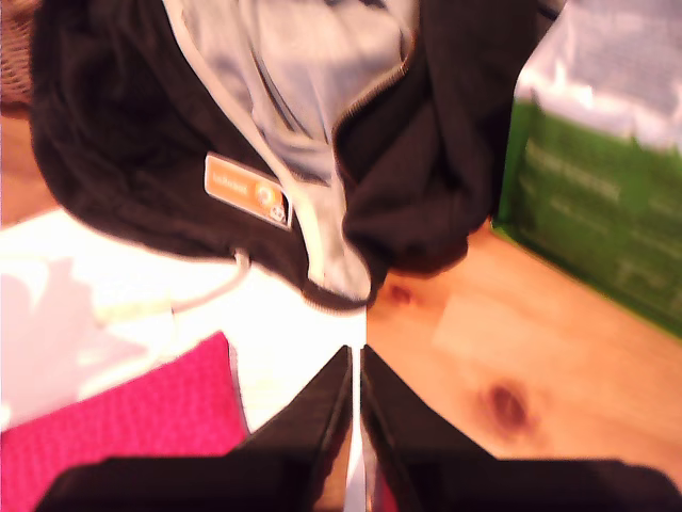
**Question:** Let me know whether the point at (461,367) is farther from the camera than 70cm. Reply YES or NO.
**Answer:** NO

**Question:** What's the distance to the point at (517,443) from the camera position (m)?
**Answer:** The camera is 0.293m from the point at (517,443).

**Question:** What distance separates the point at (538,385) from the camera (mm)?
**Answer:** Roughly 313mm.

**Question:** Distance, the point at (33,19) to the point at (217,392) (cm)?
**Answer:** 37.0cm or so.

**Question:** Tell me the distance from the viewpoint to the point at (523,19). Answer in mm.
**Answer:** Roughly 342mm from the viewpoint.

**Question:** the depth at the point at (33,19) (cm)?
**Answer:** Somewhere near 41.7cm.

